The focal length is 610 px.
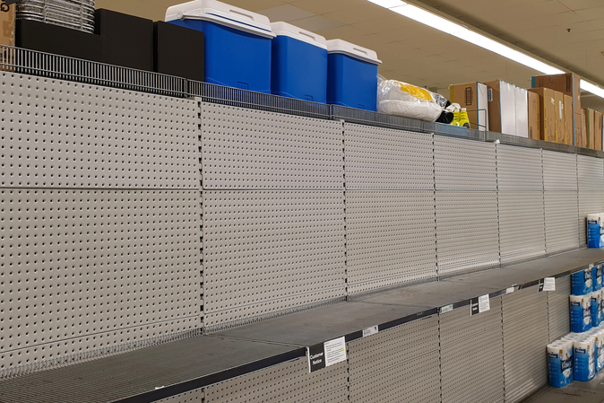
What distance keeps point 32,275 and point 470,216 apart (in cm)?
276

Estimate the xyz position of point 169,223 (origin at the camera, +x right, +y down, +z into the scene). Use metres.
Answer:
(-0.44, 0.07, 2.07)

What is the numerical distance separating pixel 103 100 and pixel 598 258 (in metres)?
3.97

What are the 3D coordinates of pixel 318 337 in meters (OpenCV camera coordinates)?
(0.06, 0.46, 2.08)

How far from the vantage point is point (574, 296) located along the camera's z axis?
16.1 feet

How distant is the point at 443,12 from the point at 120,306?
6.96 meters

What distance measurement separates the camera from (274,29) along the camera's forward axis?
8.37 feet

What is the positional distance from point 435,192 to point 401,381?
3.58 feet

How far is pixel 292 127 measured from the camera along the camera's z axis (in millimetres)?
2585

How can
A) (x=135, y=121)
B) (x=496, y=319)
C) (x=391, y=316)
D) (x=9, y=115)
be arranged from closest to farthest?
1. (x=9, y=115)
2. (x=135, y=121)
3. (x=391, y=316)
4. (x=496, y=319)

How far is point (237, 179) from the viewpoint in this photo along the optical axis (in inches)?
91.6

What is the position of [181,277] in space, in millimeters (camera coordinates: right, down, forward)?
(-407, 258, 2105)

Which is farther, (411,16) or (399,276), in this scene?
(411,16)

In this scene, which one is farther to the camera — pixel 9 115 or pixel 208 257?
pixel 208 257

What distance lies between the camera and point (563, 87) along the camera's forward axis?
553 centimetres

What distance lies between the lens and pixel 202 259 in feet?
7.14

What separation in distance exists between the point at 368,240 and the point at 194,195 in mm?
1093

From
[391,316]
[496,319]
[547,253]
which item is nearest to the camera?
[391,316]

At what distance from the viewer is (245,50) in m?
2.37

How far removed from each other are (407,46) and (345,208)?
7.11m

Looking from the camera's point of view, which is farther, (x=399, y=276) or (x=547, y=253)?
(x=547, y=253)

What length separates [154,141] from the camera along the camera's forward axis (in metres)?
2.05

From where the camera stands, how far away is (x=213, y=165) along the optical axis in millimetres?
2239
